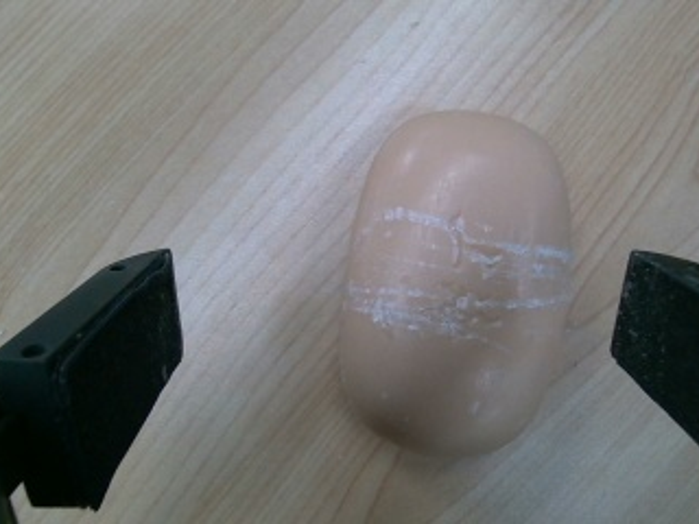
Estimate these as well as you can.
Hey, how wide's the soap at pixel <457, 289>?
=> About 2.3 inches.
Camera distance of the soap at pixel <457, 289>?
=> Maybe 4.5 inches.
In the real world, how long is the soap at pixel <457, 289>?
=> It comes to about 3.5 inches.
